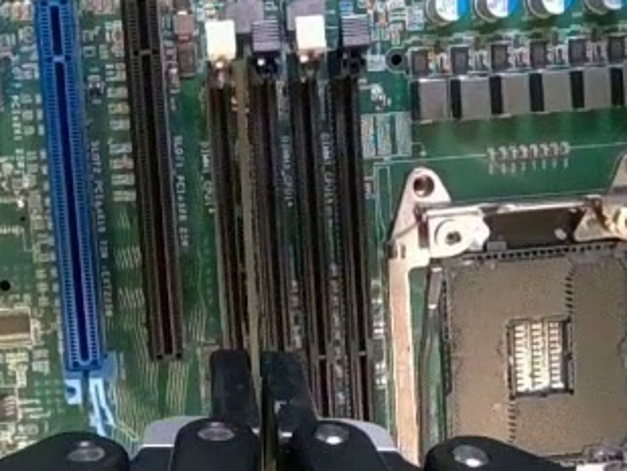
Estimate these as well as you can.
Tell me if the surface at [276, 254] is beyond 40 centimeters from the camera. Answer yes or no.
No
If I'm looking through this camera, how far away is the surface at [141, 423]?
20.9 centimeters
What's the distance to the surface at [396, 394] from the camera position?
21.6 centimeters
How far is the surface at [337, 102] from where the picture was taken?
19.9 centimeters
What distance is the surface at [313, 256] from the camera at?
20.5 centimeters
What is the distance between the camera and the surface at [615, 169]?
21.9 centimeters
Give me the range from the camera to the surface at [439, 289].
21.4 centimeters
